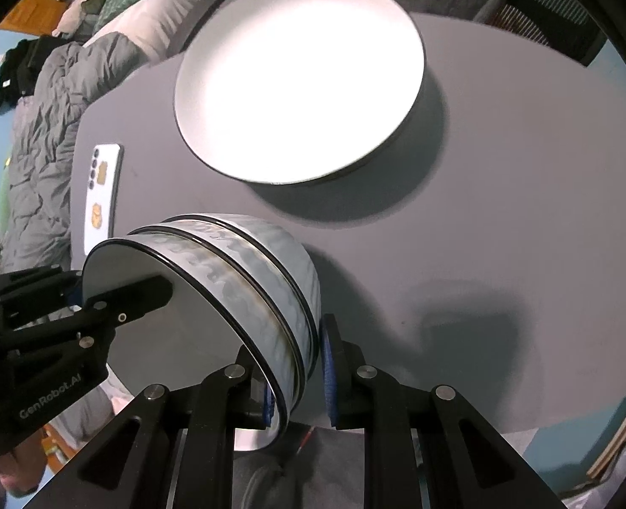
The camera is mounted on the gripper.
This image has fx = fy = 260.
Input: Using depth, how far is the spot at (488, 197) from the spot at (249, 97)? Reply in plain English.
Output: Best guess: 7.5 inches.
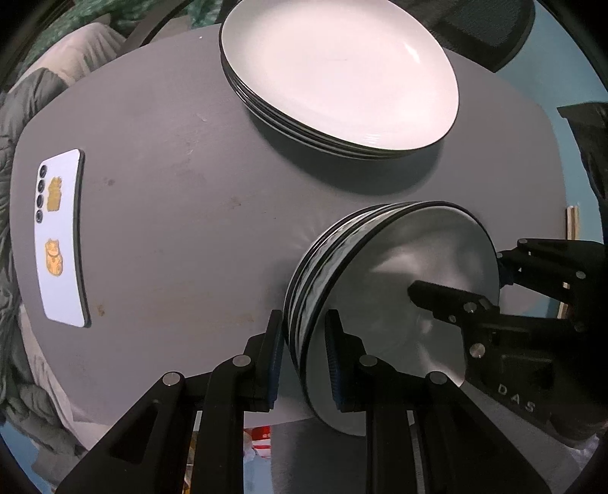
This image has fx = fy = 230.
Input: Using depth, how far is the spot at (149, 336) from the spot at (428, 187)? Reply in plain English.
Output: Best guess: 10.3 inches.
